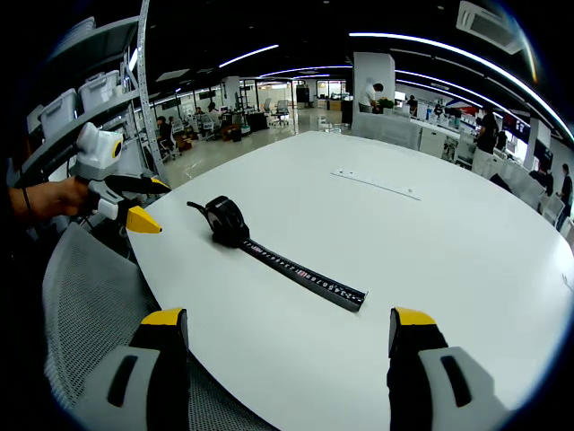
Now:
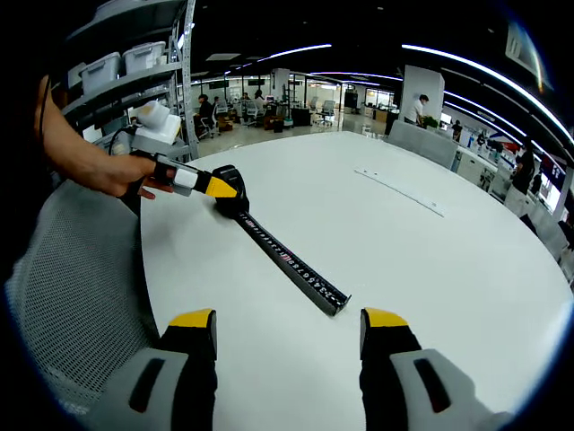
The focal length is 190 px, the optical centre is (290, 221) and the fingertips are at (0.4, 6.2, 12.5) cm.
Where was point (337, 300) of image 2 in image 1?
[357, 298]
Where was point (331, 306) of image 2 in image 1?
[354, 304]
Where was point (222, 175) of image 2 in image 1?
[219, 209]
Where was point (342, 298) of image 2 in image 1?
[361, 295]
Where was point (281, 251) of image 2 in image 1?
[295, 269]
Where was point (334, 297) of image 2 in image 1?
[355, 296]
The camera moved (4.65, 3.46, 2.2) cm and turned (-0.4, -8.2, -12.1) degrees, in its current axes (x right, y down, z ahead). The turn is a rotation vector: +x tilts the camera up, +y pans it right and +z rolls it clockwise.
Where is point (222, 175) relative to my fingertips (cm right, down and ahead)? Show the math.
In image 1: (219, 209)
Lens distortion: small
Corrected for the turn = (219, 209) rotated by (0.4, 8.2, 12.1) degrees = (252, 197)
Parallax in x = 252 - 222 = 30 px
Pixels from centre = 252 - 290 = -38 px
Depth = (focal length × move right - pixels from centre × move ahead) / parallax = (190 × 4.65 - (-38) × 2.2) / 30 = (883.5 - (-83.6)) / 30 = 967.1 / 30 = 32.2 cm
Right of the camera ≈ -12.3 cm
Down from the camera ≈ -8.3 cm
From the fingertips = (right, down, depth) - fingertips = (-12.3, -8.3, 32.2) - (0.4, 6.2, 12.5) = (-12.7, -14.5, 19.7) cm
Between the fingers? no
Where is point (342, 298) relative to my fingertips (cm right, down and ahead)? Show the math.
In image 1: (361, 295)
Lens distortion: small
Corrected for the turn = (361, 295) rotated by (0.4, 8.2, 12.1) degrees = (375, 315)
Parallax in x = 375 - 342 = 33 px
Pixels from centre = 375 - 290 = 85 px
Depth = (focal length × move right - pixels from centre × move ahead) / parallax = (190 × 4.65 - 85 × 2.2) / 33 = (883.5 - 187) / 33 = 696.5 / 33 = 21.1 cm
Right of the camera ≈ 6.3 cm
Down from the camera ≈ 9.4 cm
From the fingertips = (right, down, depth) - fingertips = (6.3, 9.4, 21.1) - (0.4, 6.2, 12.5) = (5.9, 3.2, 8.6) cm
Between the fingers? no
